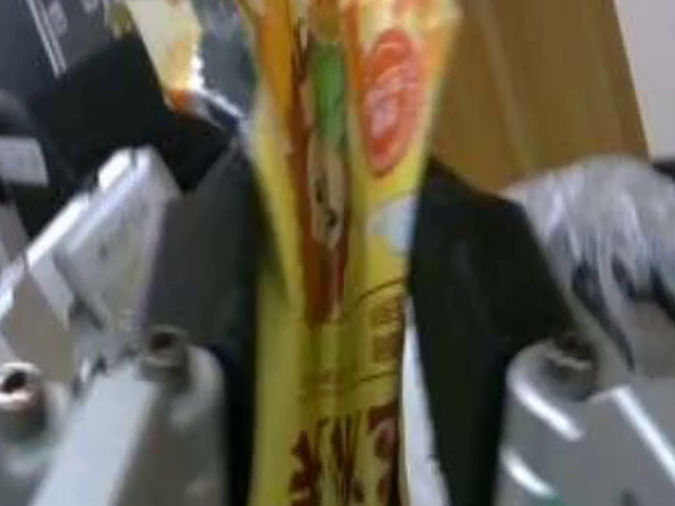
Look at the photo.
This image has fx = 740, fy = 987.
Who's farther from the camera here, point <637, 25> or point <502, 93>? point <637, 25>
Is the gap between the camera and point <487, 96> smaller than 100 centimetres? yes
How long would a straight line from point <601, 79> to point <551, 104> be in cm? 7.1 centimetres
